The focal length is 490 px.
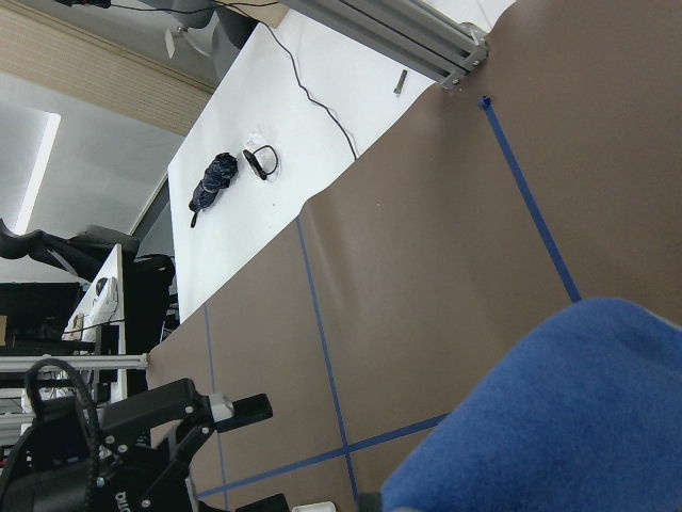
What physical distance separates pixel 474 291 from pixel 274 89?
843 millimetres

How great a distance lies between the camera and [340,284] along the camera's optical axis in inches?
30.46

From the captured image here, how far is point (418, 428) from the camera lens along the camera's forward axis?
0.624 m

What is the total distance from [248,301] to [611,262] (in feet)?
2.283

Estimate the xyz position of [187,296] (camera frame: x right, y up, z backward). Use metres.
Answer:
(-0.472, -0.126, -1.499)

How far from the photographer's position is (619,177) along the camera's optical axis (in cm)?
46.6

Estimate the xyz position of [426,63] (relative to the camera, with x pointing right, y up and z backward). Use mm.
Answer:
(100, 225, -581)

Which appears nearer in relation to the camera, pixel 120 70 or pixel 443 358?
pixel 443 358

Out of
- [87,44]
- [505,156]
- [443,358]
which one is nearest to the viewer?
[505,156]

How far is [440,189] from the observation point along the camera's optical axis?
63.4 centimetres

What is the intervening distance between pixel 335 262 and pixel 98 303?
1766mm

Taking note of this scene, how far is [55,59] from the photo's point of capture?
2437mm

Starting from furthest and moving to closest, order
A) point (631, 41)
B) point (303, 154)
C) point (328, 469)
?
point (303, 154) → point (328, 469) → point (631, 41)

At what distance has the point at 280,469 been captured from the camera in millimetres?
847

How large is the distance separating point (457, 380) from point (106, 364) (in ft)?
3.628

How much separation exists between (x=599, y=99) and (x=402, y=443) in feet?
1.519

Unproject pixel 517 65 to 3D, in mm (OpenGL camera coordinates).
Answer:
(201, 216, -565)

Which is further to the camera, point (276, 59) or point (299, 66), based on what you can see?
point (276, 59)

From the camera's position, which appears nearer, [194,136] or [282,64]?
[282,64]

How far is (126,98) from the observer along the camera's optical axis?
8.812 feet

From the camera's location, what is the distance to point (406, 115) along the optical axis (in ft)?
2.280

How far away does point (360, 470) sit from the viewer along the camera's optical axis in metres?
0.695

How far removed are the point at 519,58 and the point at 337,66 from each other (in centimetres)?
53.2
